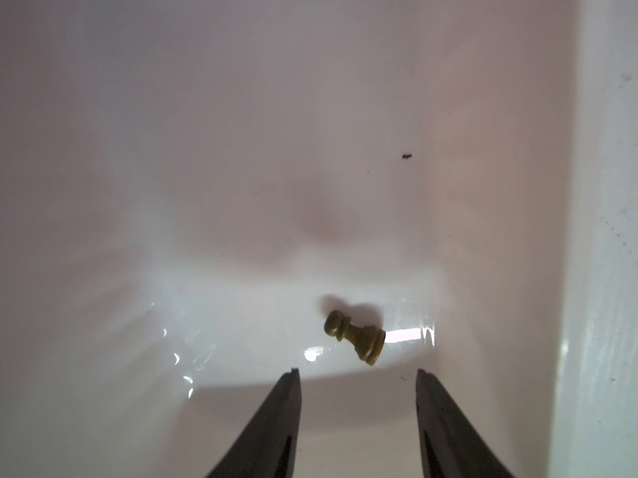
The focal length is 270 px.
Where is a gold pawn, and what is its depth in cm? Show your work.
Position in the image: (369, 336)
Endpoints: (326, 319), (381, 350)
Size in pixels = sqrt((381 - 326)**2 + (350 - 319)**2) = 63 px
Actual size ~ 2.9 cm
Distance = focal length * actual size / size in pixels = 270 * 2.9 / 63 = 12.4 cm
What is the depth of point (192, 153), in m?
0.11
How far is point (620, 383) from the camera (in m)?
0.14
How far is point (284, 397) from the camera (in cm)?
8.2
